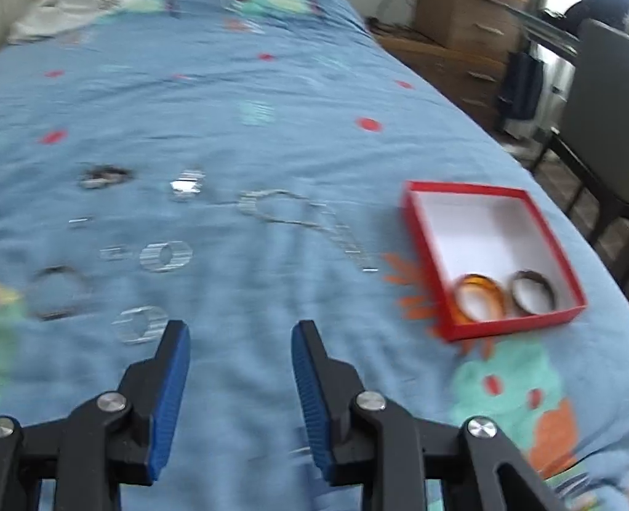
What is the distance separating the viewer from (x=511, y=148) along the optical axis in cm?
183.3

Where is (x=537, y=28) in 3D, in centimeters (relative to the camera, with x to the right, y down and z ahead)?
(101.5, -91.6, 119.4)

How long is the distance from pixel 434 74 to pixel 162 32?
1314 millimetres

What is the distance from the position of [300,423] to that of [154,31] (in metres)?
1.17

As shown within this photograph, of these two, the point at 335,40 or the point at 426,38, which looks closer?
the point at 335,40

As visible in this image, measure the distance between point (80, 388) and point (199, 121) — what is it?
458mm

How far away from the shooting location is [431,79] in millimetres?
1699

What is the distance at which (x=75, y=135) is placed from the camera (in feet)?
1.64

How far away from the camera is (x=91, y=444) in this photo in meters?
0.06

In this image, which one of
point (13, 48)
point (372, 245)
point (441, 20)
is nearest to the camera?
point (372, 245)

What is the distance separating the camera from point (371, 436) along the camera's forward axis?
0.07m

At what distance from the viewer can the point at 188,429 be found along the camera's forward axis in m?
0.27

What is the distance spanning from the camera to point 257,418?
0.934 ft

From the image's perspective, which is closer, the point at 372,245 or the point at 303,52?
the point at 372,245

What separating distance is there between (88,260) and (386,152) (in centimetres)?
45.9

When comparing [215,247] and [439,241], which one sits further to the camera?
[439,241]

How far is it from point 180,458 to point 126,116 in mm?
552

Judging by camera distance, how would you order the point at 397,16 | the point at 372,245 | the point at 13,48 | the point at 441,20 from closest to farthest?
the point at 372,245 → the point at 13,48 → the point at 441,20 → the point at 397,16

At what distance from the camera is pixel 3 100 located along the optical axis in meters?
0.59

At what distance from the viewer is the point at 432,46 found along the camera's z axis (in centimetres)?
159.5

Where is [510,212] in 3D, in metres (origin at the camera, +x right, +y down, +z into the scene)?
(0.303, -0.059, 0.521)

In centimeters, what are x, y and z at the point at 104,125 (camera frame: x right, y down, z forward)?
(-34.4, -21.8, 53.2)

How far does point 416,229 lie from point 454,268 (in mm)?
66
